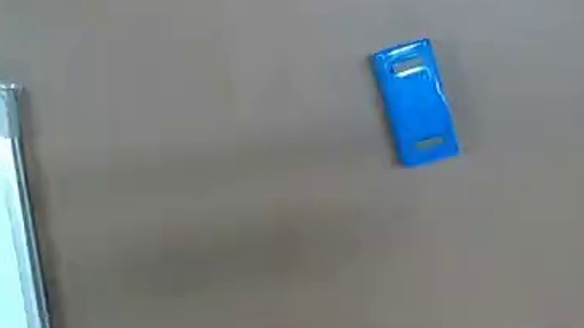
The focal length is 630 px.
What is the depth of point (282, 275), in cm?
60.0
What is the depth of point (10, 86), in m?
0.58
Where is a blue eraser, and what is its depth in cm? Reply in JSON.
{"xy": [406, 69], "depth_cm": 55.2}
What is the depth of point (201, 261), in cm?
59.8
